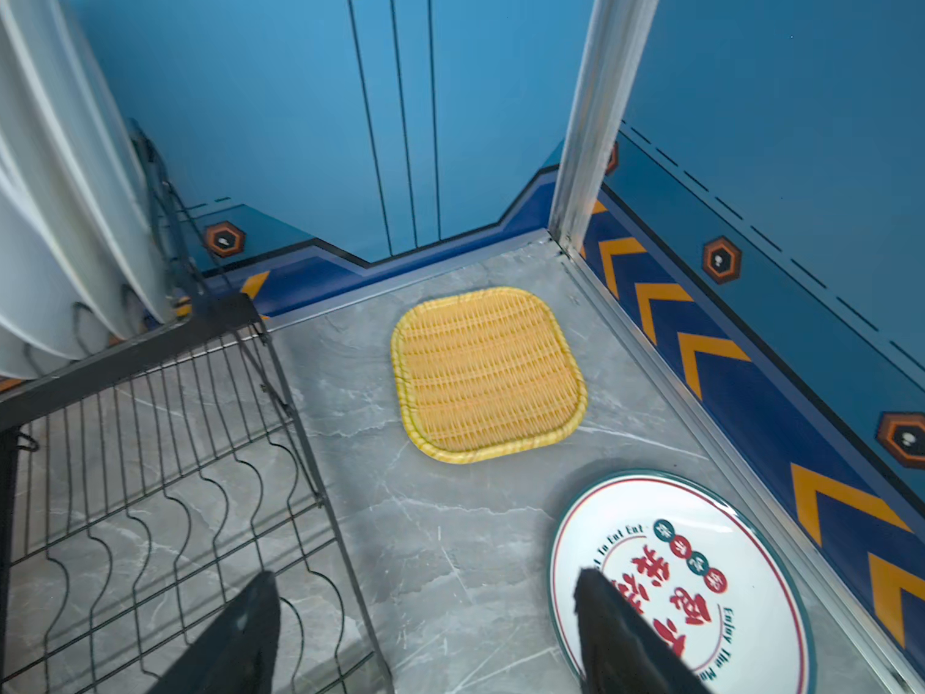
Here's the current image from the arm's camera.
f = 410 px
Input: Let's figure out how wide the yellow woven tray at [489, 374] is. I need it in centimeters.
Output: 20.2 cm
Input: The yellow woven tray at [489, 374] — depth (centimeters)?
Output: 47.7 cm
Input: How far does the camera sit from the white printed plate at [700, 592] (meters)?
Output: 0.354 m
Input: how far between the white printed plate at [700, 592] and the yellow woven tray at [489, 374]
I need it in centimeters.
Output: 26.7 cm
